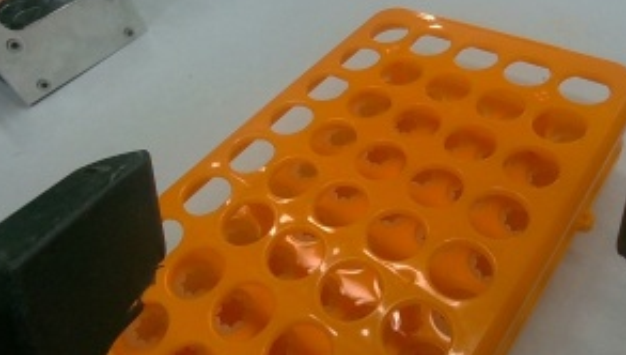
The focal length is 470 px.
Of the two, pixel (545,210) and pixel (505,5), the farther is pixel (505,5).
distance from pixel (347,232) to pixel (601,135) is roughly 9.1 centimeters
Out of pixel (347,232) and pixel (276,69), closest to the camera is pixel (347,232).
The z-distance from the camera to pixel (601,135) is 14.6 centimeters.
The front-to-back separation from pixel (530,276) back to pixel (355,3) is 20.8 centimeters.
